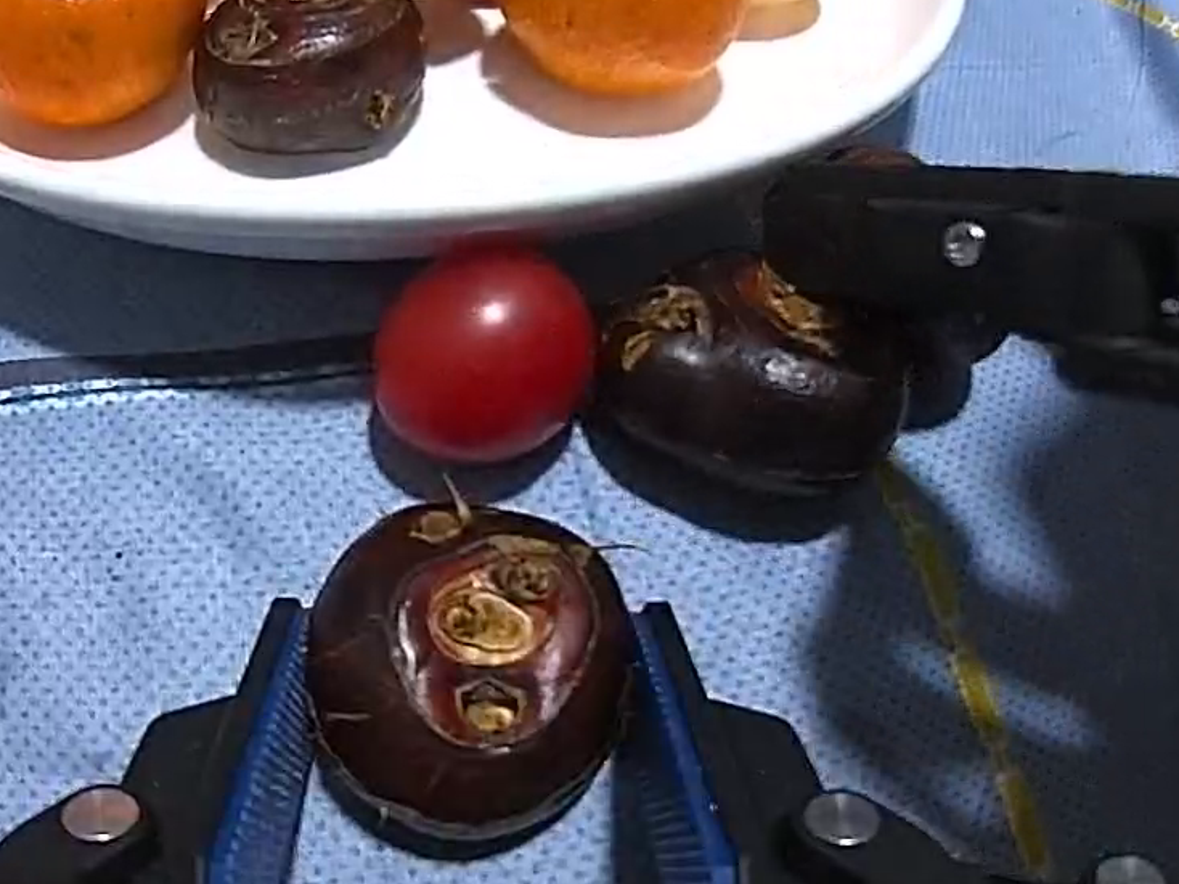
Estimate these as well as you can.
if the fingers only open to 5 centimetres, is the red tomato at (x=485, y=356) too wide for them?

Nope.

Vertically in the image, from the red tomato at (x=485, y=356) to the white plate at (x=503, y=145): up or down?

Up.

